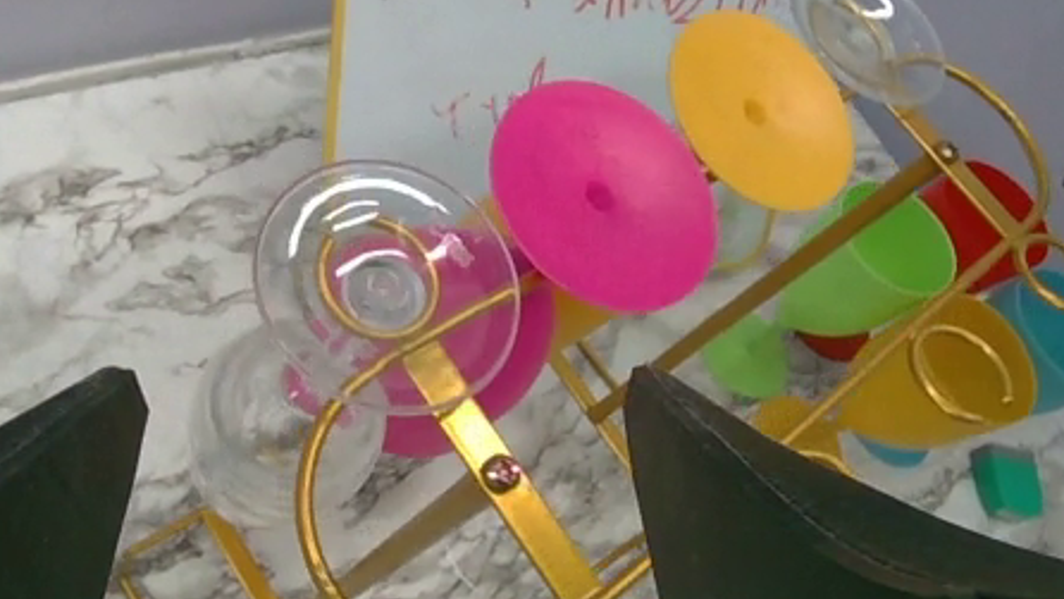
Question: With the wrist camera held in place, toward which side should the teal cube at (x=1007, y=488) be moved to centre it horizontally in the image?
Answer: Left

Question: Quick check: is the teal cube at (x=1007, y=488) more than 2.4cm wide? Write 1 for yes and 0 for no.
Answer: 1

